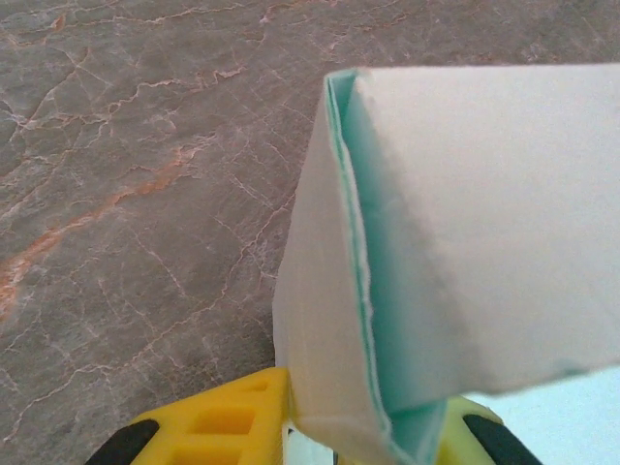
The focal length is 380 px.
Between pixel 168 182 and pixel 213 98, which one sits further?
pixel 213 98

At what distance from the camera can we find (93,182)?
14.5cm

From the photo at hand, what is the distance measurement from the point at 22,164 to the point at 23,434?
0.305 ft

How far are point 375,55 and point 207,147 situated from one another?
11.3 cm

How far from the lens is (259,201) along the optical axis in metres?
0.160

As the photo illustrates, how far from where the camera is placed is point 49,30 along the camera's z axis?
0.540 feet

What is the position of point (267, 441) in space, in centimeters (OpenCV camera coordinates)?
(-0.6, 3.3, 6.0)

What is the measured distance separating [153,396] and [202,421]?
0.068 meters

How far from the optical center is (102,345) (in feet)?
0.415

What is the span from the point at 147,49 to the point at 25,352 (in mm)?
135

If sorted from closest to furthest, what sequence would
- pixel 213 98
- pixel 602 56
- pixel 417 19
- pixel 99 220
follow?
1. pixel 99 220
2. pixel 213 98
3. pixel 417 19
4. pixel 602 56

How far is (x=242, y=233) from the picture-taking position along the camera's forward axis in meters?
0.153

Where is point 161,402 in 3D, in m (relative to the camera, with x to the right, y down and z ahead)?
(-0.047, 0.056, 0.125)

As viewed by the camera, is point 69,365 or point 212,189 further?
point 212,189

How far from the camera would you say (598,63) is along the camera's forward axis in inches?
10.50

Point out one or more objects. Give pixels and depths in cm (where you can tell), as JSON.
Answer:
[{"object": "paper box", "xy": [465, 243]}, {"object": "grey veined table", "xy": [146, 194], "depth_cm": 14.9}]

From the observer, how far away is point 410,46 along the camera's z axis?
0.726 feet

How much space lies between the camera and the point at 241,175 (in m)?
0.163
